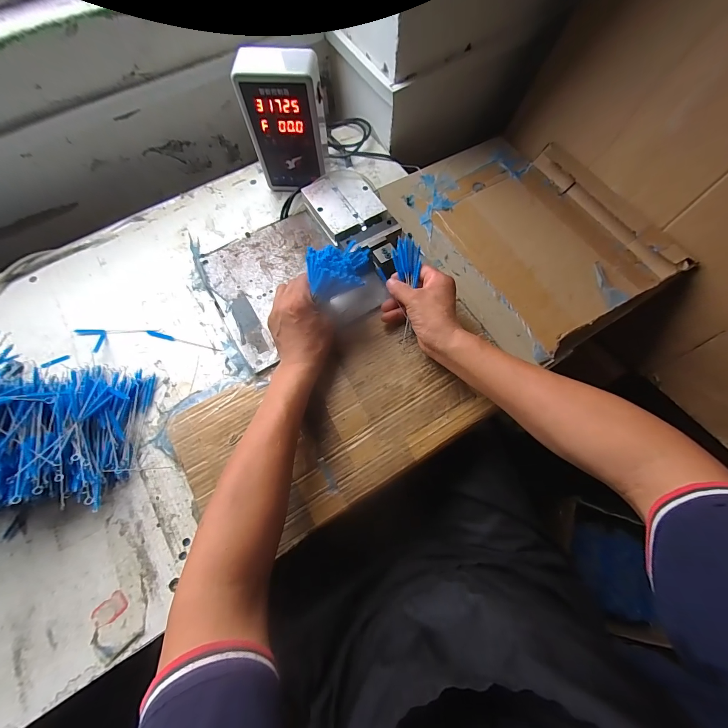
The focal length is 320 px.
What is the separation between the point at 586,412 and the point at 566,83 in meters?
0.612

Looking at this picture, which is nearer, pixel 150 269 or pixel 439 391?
pixel 439 391

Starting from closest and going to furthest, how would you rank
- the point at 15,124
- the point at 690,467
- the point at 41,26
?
the point at 690,467 → the point at 41,26 → the point at 15,124

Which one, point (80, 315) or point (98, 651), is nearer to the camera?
point (98, 651)

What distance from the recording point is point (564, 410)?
0.310 meters

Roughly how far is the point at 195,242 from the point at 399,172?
386 millimetres

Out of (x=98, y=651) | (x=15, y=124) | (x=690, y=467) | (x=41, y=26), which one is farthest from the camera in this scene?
(x=15, y=124)

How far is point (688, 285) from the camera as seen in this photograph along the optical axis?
1.675ft

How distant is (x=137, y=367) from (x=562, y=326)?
2.014ft

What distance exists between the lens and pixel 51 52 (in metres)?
0.438

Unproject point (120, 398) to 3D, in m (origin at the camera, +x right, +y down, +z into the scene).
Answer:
(-0.323, 0.046, 0.424)

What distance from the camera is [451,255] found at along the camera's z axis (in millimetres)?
519

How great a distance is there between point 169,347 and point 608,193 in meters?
0.749

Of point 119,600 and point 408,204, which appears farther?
point 408,204

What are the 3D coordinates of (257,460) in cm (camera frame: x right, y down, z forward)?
(-10.4, 9.4, 31.1)

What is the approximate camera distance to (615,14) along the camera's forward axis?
49.1 centimetres

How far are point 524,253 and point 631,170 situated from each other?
0.227 meters

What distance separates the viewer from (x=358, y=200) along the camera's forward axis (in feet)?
1.653

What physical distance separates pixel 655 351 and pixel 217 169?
931 mm

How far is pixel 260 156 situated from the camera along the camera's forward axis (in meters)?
0.522

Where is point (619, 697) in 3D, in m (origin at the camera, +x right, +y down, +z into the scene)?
(0.153, 0.199, 0.191)

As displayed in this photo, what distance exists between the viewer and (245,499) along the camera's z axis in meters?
0.283

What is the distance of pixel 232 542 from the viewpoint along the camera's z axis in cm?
25.5
